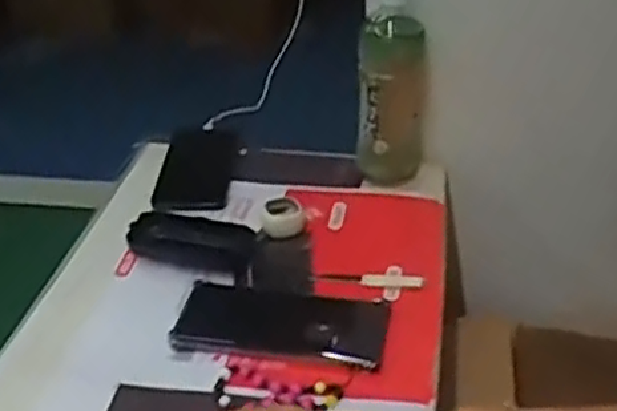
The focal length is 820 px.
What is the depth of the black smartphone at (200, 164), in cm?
86.1
